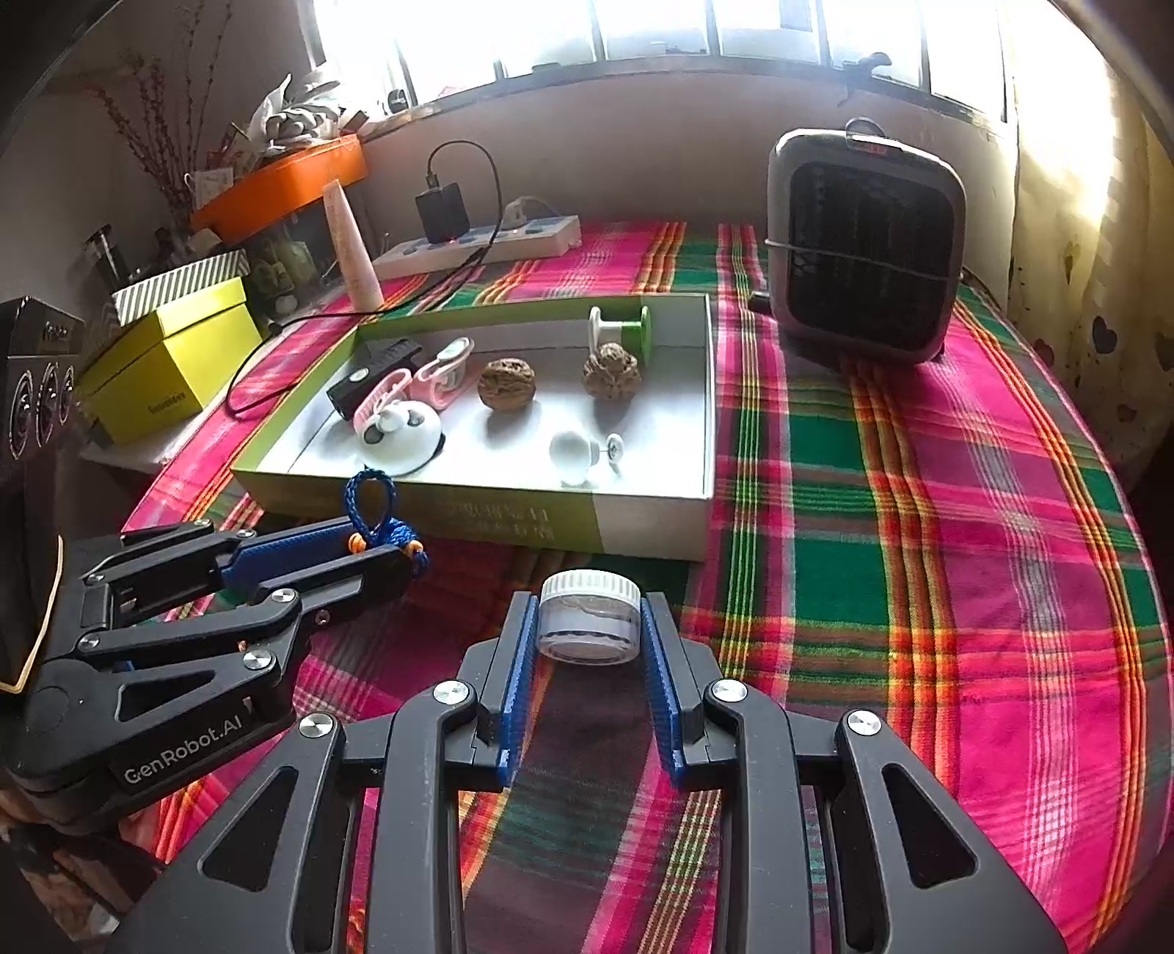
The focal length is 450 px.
Prompt: Would it be incorrect to say the jar at pixel (588, 610) sits farther from the lens than the walnut at pixel (507, 385)?
Response: Yes

Prompt: Sweeping a ruler's edge bottom-to-top across the picture, which object does it meet first, the jar at pixel (588, 610) or the walnut at pixel (507, 385)?
Response: The jar

Prompt: Imagine walking toward the camera from a point far beyond both objects along its line of sight. Which would you reach first, the jar at pixel (588, 610) or the walnut at pixel (507, 385)?
Response: The walnut

